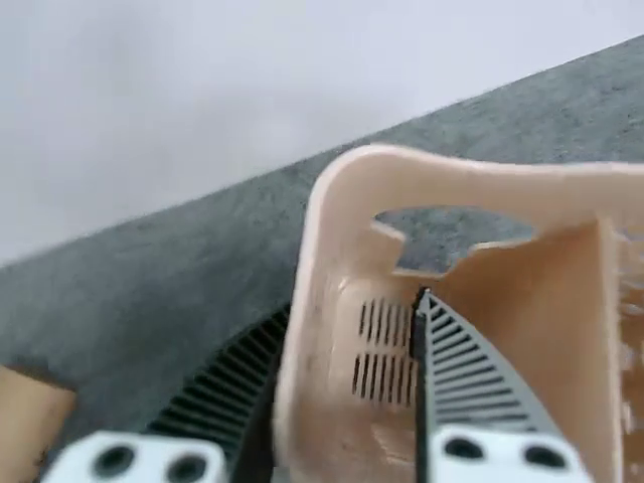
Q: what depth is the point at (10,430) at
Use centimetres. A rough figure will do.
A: 26 centimeters
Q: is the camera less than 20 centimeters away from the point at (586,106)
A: no
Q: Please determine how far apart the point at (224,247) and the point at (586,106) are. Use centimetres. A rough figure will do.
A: 26 centimeters
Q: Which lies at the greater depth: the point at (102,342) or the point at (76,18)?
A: the point at (102,342)
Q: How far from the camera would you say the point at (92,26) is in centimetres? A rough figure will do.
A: 23 centimeters
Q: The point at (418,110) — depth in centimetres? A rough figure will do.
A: 34 centimeters
